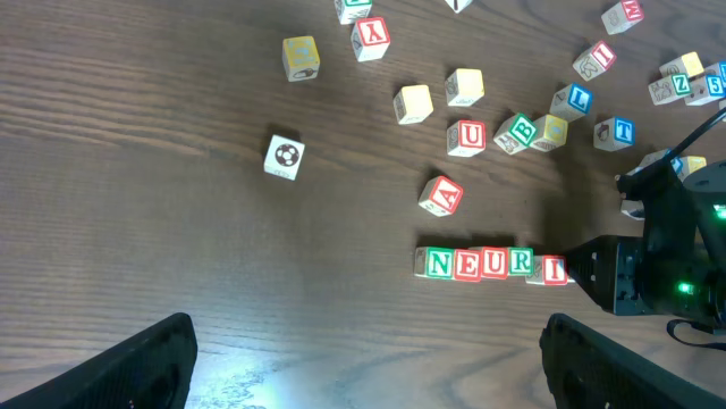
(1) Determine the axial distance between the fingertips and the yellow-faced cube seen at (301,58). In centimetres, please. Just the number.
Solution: 31.0
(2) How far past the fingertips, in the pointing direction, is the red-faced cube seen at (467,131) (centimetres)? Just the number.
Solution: 31.2
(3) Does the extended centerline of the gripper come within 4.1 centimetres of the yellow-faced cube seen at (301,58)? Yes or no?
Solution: no
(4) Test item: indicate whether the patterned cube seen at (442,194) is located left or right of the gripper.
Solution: right
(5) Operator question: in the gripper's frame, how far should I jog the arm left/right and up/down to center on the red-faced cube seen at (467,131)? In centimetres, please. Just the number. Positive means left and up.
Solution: [-10.8, -2.8]
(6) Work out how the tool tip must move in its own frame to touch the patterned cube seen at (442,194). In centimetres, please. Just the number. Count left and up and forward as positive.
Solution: [-7.7, -8.1, 26.6]
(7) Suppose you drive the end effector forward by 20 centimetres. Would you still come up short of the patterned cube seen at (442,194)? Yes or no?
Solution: yes
